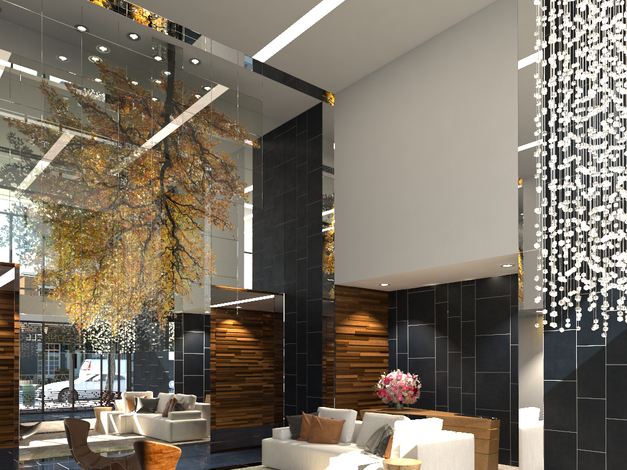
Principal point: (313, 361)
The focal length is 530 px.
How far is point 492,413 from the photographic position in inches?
311

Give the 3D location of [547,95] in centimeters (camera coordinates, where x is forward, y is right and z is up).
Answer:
(596, 265, 301)

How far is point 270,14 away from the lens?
6.73 m

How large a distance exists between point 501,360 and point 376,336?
2293 millimetres

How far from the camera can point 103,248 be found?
22.0 feet

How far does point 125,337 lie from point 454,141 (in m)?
5.00

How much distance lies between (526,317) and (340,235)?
3.51 meters

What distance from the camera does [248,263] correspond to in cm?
921

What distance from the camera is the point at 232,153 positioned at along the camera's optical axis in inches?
313

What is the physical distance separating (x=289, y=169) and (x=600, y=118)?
544 cm

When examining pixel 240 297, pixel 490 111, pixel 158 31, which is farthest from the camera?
pixel 240 297

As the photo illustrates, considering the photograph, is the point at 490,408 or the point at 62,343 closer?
the point at 62,343

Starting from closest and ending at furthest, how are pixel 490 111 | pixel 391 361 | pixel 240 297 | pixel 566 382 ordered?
1. pixel 566 382
2. pixel 490 111
3. pixel 391 361
4. pixel 240 297

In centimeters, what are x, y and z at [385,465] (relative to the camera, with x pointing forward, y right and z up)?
(514, 70, -101)

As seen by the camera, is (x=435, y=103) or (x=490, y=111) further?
(x=435, y=103)

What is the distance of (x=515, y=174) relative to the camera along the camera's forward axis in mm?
6260

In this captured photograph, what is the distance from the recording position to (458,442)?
19.2 feet

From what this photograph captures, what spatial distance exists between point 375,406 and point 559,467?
381 centimetres

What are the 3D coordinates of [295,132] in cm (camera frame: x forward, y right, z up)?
(948, -32, 412)

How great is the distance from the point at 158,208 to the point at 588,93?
5197 millimetres

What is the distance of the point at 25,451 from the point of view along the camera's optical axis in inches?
273

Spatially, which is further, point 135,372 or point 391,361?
point 391,361

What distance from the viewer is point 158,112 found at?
7.19m
